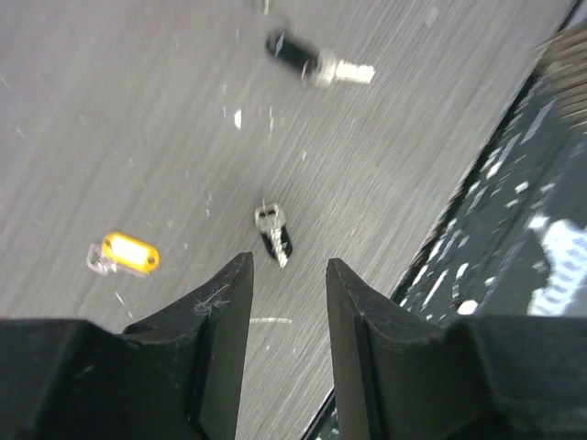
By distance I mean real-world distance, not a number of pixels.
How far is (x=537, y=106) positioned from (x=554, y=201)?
3.24 inches

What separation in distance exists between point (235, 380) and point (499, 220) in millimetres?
284

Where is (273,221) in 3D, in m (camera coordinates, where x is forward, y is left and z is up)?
(0.305, 0.017, 0.000)

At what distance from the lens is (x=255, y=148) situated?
0.996ft

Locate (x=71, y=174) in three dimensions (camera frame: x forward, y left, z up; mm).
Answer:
(303, 189, 40)

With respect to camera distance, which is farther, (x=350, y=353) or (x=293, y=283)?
(x=293, y=283)

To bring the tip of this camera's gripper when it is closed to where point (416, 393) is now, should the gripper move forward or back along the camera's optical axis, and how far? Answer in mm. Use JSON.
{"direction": "back", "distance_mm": 98}

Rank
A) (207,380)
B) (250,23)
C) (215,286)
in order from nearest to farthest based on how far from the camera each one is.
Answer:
(207,380), (215,286), (250,23)

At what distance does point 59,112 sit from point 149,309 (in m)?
0.184

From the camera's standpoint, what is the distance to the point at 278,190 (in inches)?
12.03

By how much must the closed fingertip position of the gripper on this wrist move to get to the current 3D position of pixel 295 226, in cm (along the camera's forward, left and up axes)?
(15.8, -0.4, 1.2)

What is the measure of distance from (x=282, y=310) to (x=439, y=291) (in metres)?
0.138

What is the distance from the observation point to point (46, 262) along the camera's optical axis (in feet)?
1.005

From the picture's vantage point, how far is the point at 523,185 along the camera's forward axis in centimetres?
30.7

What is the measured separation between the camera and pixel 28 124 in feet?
0.985

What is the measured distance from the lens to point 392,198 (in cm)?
30.7

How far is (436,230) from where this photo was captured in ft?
1.014

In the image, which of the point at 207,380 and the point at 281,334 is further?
the point at 281,334

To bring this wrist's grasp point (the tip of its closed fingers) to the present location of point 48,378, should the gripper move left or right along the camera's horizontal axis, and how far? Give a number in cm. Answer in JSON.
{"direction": "left", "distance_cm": 1.9}

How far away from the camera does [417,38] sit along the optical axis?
30.0 centimetres

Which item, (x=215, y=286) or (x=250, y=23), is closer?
(x=215, y=286)

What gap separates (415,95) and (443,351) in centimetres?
30.0

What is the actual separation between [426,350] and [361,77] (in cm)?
29.4

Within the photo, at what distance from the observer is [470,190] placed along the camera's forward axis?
1.009ft

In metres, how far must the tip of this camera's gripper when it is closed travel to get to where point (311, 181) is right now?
0.165

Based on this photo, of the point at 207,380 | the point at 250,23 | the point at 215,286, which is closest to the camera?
the point at 207,380

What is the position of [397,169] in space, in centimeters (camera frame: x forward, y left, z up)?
(30.6, -8.8, 4.5)
